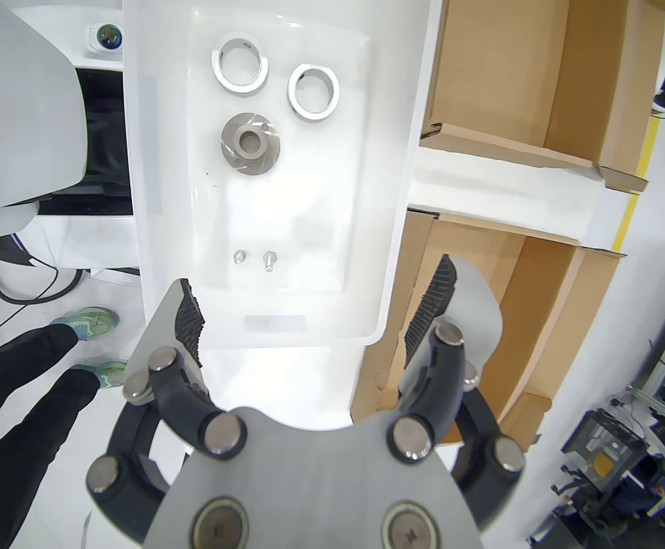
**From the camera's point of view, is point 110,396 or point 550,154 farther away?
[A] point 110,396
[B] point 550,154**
A

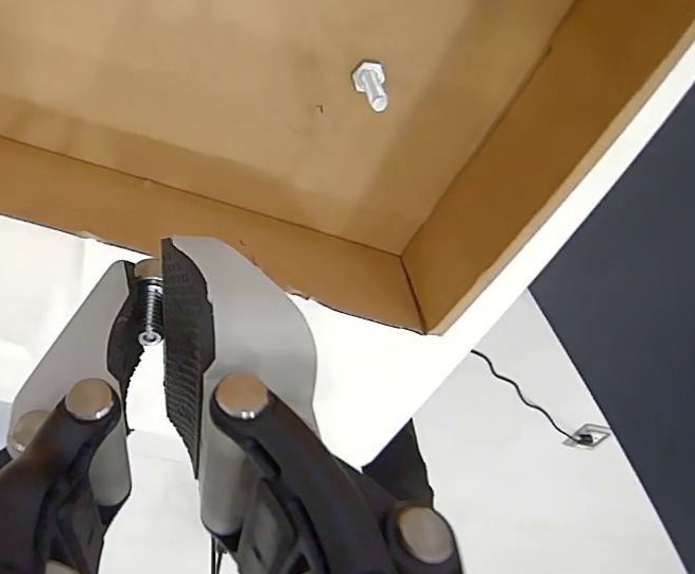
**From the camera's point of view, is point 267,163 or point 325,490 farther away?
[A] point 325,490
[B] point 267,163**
B

